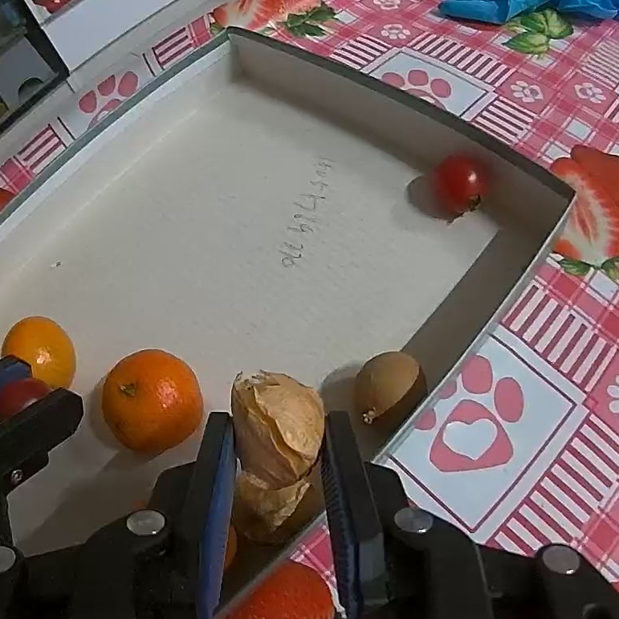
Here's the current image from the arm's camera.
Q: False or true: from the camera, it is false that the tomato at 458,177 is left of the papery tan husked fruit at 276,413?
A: true
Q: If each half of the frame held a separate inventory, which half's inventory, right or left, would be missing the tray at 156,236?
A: right
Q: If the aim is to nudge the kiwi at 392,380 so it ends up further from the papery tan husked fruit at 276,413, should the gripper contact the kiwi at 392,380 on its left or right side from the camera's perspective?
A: left
